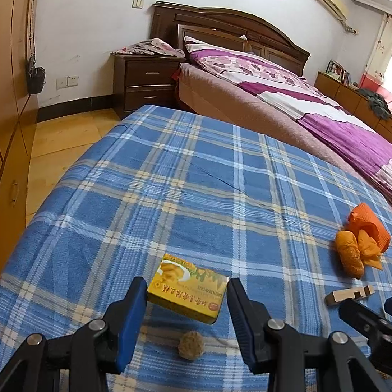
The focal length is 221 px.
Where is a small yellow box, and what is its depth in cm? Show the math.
Location: (188, 288)
Opposite edges: (153, 276), (222, 302)
Apparent span = sqrt((222 - 153)**2 + (302 - 276)**2) = 74 px
True span ~ 3.9 cm
Distance from the camera = focal length * true span / apparent span = 221 * 3.9 / 74 = 11.6 cm
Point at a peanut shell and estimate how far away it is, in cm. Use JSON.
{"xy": [191, 345], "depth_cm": 12.2}
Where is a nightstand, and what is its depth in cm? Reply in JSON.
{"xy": [148, 78], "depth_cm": 128.3}
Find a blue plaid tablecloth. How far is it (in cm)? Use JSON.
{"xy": [192, 189], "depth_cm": 22.6}
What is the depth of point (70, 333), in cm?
11.7
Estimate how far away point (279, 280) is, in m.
0.174
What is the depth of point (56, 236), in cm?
15.7
